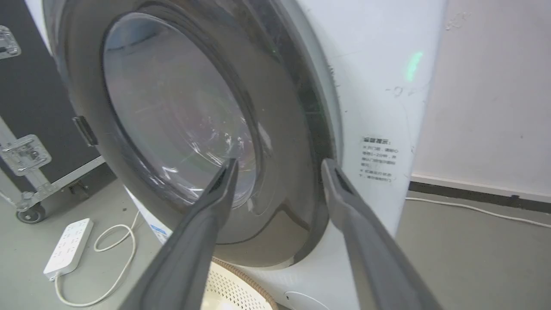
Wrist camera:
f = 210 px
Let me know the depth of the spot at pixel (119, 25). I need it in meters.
0.256 m
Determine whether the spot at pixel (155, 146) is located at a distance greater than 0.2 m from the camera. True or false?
True
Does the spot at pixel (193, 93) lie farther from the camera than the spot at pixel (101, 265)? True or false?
False
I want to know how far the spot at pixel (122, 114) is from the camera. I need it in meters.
0.380 m
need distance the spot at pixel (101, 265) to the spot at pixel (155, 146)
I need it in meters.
0.592 m
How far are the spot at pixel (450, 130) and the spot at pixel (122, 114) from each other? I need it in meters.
0.843 m
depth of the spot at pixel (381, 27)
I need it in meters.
0.142 m
